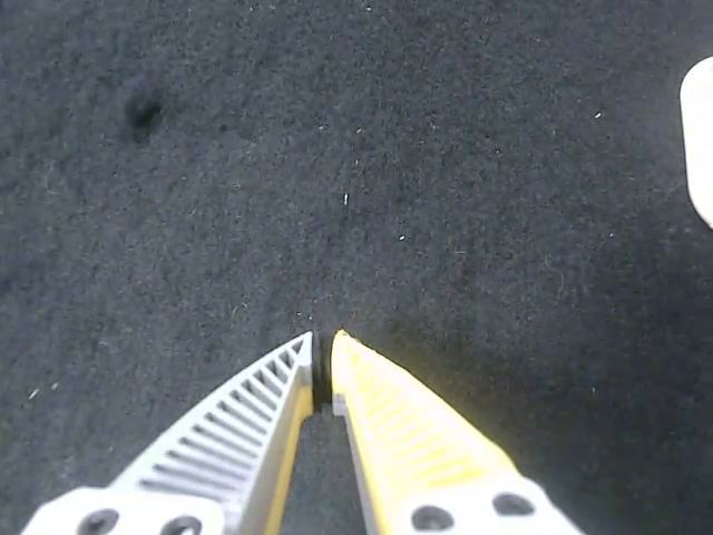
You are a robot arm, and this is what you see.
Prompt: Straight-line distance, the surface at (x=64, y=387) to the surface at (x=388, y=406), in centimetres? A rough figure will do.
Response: 13 centimetres

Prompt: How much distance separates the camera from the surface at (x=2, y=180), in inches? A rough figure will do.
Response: 8 inches

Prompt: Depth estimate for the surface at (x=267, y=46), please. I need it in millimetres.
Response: 202 millimetres

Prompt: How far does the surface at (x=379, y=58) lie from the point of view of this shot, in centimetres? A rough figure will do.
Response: 20 centimetres

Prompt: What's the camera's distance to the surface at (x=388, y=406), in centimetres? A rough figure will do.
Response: 11 centimetres

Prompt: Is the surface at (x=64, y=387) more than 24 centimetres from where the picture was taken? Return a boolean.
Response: false

